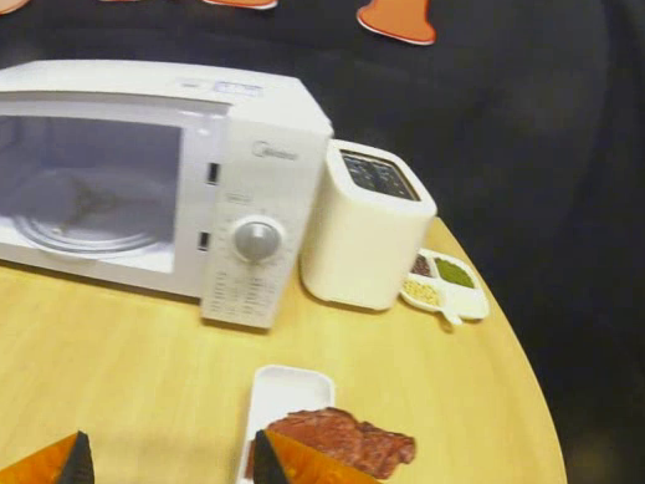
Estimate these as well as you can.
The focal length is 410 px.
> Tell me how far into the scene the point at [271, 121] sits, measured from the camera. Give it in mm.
296mm
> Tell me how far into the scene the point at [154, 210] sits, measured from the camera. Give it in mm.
484mm
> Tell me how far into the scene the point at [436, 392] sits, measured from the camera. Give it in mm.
429mm
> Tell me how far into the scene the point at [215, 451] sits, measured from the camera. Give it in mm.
291mm
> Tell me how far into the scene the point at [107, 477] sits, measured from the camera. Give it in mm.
233mm
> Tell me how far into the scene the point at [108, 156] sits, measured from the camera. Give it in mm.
534mm
